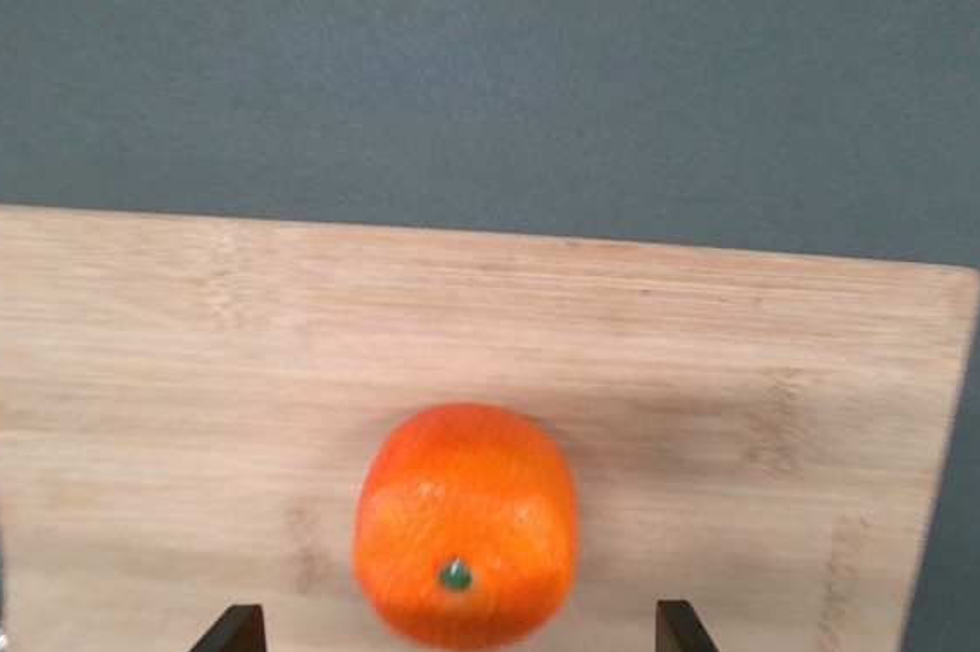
Input: Looking at the wrist camera feed, what's the up/down separation between the board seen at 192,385 and the gripper's pointing line? Roughly is fine. Spell it out.
Output: up by six centimetres
Input: Is the orange on the gripper's line, within 2.4 centimetres?
Output: no
Input: The board is on the left or the right of the end effector?
Output: left
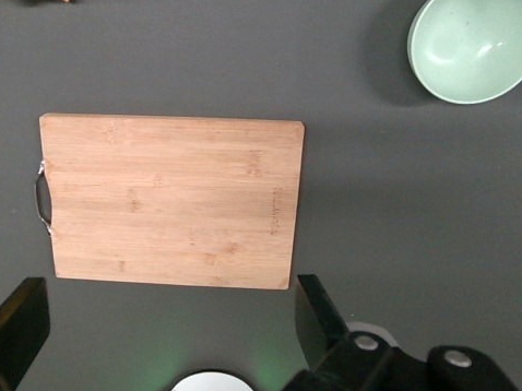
Input: Is the board seen at 164,199 on the gripper's line, within 2 centimetres?
Output: no
